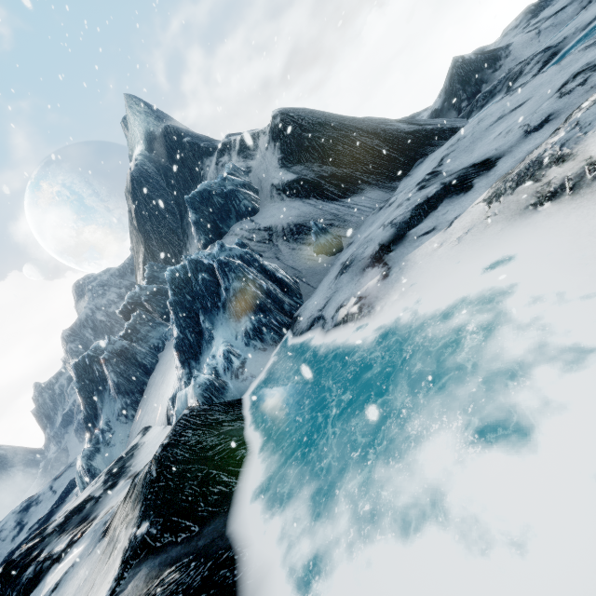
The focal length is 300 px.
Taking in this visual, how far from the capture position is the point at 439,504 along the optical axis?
2.98 metres

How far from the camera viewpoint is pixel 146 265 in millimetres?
33156

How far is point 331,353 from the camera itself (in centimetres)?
765

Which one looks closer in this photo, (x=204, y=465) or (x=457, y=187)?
(x=204, y=465)

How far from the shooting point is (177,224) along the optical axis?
1369 inches

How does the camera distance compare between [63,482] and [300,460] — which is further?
[63,482]

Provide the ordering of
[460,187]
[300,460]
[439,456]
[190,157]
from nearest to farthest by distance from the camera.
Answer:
[439,456], [300,460], [460,187], [190,157]

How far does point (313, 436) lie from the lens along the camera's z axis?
220 inches

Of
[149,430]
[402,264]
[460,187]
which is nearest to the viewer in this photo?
[402,264]

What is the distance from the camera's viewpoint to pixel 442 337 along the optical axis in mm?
4879

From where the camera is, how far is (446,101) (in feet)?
92.4

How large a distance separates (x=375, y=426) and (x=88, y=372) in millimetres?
26187

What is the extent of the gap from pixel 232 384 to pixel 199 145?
1256 inches

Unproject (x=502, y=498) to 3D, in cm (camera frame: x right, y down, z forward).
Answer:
(180, 176, 262)

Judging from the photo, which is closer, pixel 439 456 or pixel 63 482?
pixel 439 456

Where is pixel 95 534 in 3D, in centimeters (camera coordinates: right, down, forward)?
(-570, 664, 838)

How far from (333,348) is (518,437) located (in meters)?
4.96

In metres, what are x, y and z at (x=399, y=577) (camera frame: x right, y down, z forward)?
(0.93, 2.58, 2.75)

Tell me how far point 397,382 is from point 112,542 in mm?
7014

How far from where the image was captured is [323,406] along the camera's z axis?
242 inches

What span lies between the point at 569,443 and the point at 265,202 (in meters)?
20.7

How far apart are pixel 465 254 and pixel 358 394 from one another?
3513mm

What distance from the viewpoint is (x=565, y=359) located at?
10.2ft
